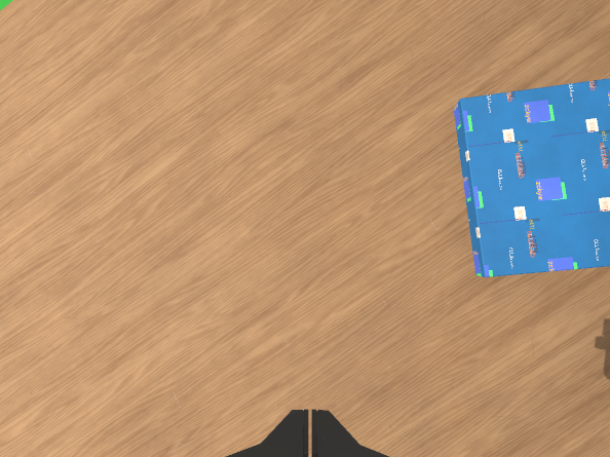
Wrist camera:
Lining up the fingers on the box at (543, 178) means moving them 8 inches right and 3 inches up.
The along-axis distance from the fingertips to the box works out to 11 inches.
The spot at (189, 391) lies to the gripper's left.
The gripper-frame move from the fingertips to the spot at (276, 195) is 1 inch left, 2 inches up and 13 inches forward.
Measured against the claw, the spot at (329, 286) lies right.
